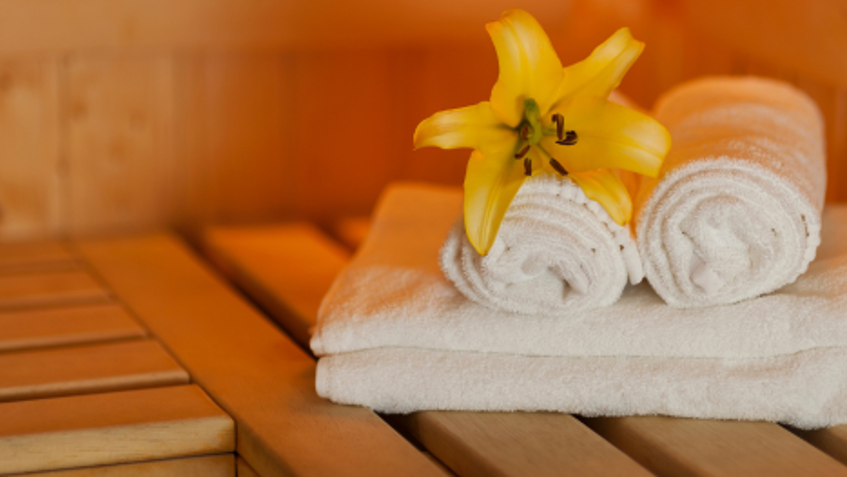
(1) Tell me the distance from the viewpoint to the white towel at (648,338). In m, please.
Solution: 1.163 meters or so.
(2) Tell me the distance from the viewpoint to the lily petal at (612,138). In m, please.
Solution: 1.139 meters or so.
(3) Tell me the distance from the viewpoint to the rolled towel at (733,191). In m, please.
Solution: 1.145 meters or so.
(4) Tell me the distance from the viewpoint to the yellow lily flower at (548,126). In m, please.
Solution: 1.158 meters or so.
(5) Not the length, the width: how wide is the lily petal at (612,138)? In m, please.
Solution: Best guess: 0.036 meters.
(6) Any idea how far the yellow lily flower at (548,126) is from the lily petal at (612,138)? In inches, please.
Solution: approx 1.6 inches
